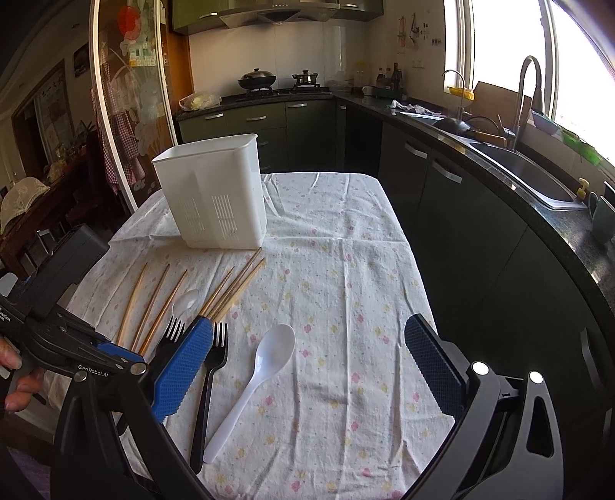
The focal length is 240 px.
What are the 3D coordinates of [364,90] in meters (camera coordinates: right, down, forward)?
(0.498, -1.365, 1.598)

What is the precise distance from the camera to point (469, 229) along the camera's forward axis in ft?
1.658

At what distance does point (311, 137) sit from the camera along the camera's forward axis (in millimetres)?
1787

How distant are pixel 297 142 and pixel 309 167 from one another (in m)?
0.267

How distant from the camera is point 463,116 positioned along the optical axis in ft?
2.748

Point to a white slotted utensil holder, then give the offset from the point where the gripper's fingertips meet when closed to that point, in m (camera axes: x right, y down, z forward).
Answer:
[215, 196], offset (-0.117, -0.111, 0.156)

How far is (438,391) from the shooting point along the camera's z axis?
6.9 cm

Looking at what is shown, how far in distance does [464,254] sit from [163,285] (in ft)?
2.240

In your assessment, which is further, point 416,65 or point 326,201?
point 416,65

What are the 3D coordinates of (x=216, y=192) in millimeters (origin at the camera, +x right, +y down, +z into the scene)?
(-114, -79, 281)

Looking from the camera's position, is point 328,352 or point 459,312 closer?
point 328,352

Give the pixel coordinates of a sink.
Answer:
(527,169)

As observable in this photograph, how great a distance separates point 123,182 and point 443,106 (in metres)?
1.915

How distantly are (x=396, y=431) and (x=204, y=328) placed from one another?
0.191 meters

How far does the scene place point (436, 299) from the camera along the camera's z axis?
696mm

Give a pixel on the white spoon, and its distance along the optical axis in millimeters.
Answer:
(258, 377), 209 millimeters

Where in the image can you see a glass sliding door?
[127,108]

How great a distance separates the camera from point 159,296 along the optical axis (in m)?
0.287

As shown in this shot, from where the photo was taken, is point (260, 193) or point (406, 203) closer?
point (260, 193)

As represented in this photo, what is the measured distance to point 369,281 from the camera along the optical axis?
0.978ft

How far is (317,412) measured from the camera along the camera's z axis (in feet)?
0.598
